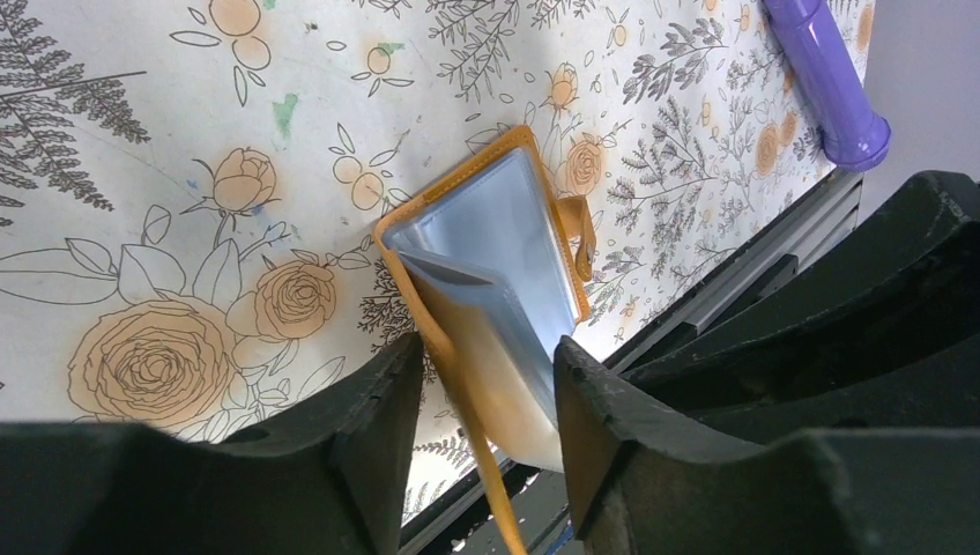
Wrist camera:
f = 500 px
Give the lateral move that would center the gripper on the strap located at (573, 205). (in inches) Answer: 1.5 inches right.
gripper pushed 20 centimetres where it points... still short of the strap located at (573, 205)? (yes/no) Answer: No.
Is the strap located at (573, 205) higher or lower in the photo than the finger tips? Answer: Higher.
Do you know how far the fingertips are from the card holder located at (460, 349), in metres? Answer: 0.011 metres.
